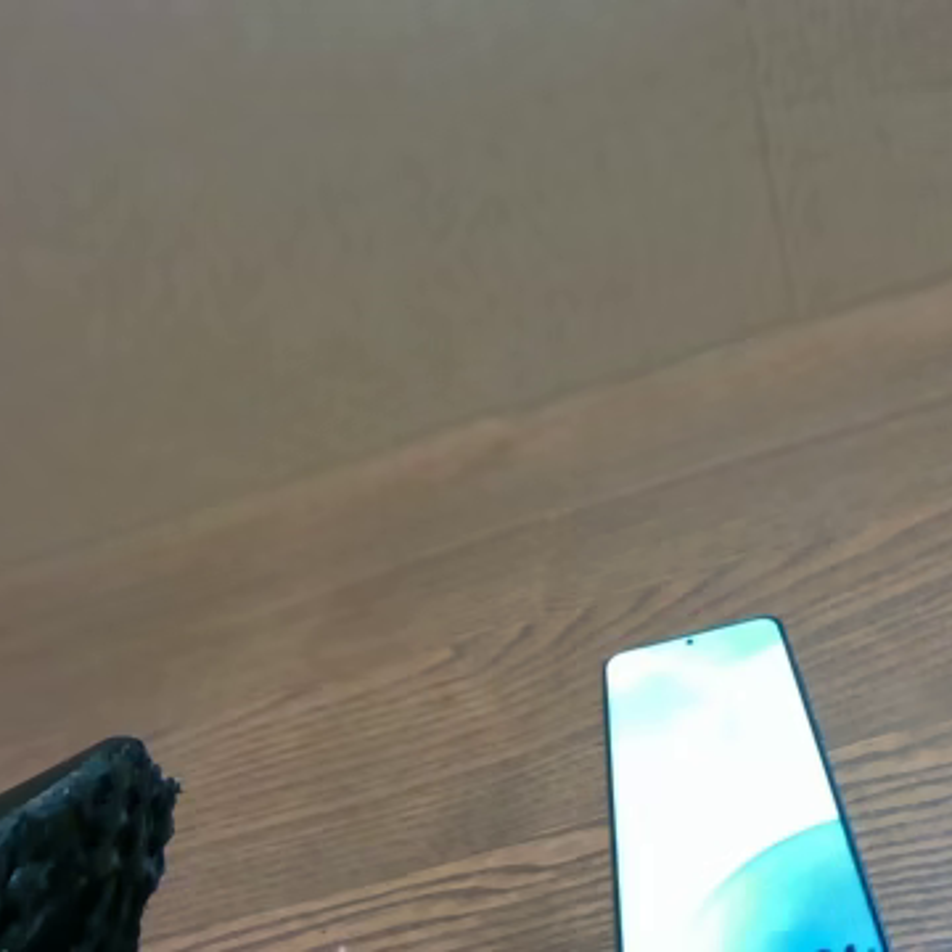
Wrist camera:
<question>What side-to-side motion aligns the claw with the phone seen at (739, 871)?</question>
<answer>right: 5.1 cm</answer>
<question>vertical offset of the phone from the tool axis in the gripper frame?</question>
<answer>down: 15.5 cm</answer>
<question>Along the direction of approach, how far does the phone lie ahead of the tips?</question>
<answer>approx. 11.5 cm</answer>
